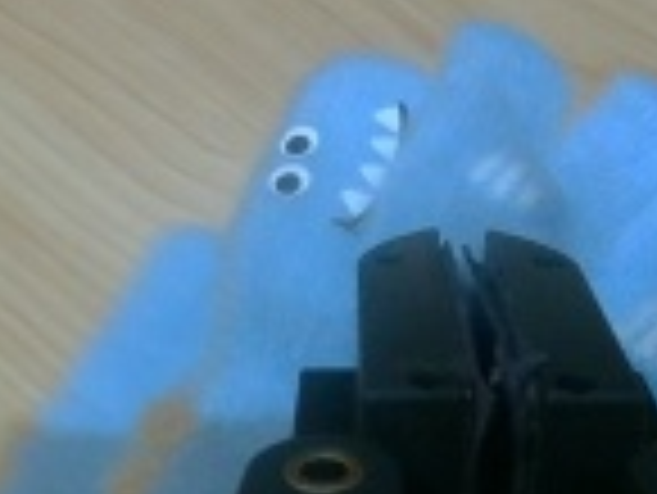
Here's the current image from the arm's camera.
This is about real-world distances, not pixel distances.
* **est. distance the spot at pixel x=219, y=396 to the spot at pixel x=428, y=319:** 0.124 m
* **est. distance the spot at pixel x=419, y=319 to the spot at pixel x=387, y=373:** 0.011 m
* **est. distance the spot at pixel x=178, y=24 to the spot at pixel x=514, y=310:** 0.219 m
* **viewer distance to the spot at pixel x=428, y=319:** 0.092 m
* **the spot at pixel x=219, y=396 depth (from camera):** 0.209 m
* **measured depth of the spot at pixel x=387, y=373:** 0.082 m
